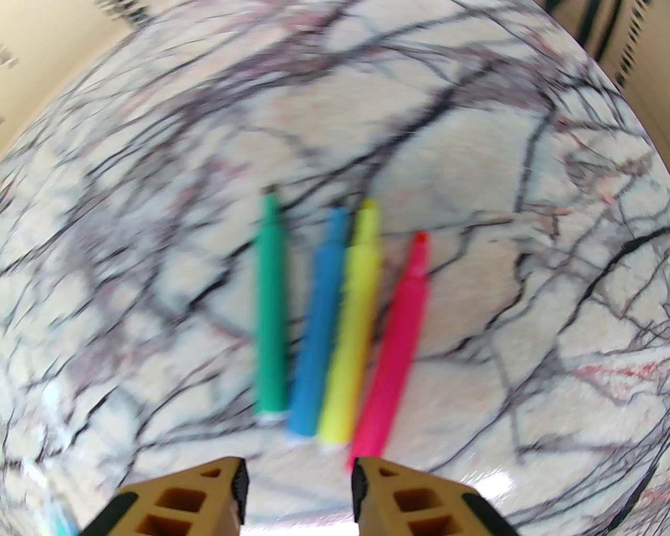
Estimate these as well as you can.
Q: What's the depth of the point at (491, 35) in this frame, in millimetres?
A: 174
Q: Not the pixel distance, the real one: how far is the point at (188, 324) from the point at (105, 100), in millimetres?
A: 252
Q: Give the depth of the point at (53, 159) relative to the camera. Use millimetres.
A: 286
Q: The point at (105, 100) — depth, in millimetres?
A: 275
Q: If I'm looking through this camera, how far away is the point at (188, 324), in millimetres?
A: 195
